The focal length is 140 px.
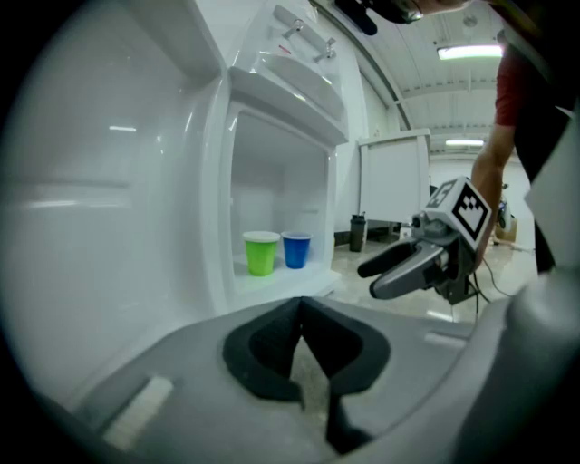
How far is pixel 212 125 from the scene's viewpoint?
113mm

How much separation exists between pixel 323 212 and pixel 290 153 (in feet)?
0.589

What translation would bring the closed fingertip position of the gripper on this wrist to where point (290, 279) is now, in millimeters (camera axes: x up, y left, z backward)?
(-52, 20, -170)

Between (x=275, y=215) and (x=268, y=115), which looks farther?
(x=275, y=215)

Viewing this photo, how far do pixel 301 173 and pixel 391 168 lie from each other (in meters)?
0.929

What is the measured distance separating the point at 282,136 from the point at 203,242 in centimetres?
25.6

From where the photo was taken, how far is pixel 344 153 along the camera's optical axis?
34.45 inches

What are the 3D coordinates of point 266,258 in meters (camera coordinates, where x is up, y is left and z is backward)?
(-0.056, 0.057, -0.259)

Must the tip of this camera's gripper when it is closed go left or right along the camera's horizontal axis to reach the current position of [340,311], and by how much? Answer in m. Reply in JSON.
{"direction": "right", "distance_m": 0.020}

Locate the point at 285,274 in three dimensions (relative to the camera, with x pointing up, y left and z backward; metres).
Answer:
(-0.095, 0.024, -0.285)

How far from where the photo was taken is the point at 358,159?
101.1 centimetres

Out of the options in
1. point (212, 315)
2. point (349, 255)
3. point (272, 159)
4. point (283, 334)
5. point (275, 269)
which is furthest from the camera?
point (349, 255)

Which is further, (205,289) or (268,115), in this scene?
(268,115)

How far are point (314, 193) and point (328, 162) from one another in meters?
0.088

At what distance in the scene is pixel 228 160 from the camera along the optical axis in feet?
0.536

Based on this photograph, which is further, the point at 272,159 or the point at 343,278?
the point at 343,278

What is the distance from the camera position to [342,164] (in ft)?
2.848

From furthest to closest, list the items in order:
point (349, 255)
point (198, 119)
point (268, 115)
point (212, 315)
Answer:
point (349, 255) → point (268, 115) → point (212, 315) → point (198, 119)

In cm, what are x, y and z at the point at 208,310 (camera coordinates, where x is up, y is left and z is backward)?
(-9.5, 10.3, -13.2)

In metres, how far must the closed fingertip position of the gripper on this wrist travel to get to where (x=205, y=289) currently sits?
0.111

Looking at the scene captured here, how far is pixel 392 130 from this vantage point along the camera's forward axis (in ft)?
6.866

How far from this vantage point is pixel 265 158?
13.54 inches

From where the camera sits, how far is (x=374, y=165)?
944mm

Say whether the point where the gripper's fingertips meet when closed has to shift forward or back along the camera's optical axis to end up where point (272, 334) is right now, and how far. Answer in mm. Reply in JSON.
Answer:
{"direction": "back", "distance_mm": 44}

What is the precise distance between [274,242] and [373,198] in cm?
102.3

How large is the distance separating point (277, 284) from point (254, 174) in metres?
0.290

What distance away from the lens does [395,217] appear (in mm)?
911
